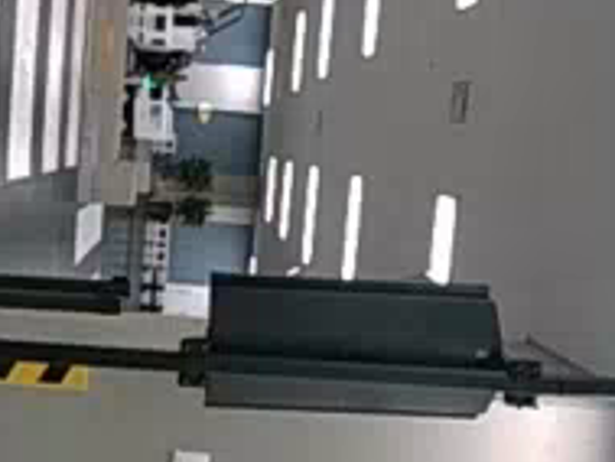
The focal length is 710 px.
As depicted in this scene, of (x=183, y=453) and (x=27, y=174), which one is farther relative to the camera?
(x=27, y=174)

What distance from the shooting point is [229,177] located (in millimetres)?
12075

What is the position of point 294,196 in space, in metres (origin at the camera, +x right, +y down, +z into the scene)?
(-0.211, -0.465, 9.548)

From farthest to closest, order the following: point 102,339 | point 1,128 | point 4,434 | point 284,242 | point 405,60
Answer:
point 284,242, point 405,60, point 1,128, point 102,339, point 4,434

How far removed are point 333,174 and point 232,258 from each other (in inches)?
198.53

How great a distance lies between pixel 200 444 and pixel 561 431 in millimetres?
1233

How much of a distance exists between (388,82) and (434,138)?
1213 mm

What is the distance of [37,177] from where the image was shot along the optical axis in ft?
15.24

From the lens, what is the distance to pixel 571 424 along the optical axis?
8.523 feet

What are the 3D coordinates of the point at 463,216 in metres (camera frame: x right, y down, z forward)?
(0.873, -0.090, 4.254)

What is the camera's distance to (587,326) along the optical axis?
297.9 centimetres

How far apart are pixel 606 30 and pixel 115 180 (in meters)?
4.90

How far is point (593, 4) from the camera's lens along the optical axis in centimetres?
307.4

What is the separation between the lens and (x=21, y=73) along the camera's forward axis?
3.94 metres

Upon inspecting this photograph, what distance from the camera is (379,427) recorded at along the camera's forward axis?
2.49 metres

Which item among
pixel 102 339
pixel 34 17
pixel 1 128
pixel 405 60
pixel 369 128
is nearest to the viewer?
pixel 102 339

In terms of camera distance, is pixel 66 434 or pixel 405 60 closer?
pixel 66 434

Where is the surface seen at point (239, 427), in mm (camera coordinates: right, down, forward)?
(-240, 667, 2411)

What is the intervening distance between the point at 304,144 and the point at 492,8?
5262mm

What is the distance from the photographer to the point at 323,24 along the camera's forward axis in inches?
339.16

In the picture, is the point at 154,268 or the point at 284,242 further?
the point at 154,268

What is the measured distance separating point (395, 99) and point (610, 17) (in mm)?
2791

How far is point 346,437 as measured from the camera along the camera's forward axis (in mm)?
2475
